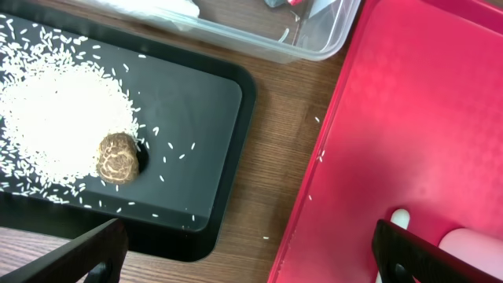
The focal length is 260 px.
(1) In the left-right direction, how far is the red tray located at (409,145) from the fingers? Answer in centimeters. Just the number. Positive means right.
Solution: 17.9
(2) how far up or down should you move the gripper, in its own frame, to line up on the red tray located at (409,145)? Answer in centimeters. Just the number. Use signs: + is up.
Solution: -5.7
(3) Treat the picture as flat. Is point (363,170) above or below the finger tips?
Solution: above
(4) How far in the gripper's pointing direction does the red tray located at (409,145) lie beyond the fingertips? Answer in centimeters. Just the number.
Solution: 18.6
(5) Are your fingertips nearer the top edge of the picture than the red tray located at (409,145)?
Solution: no
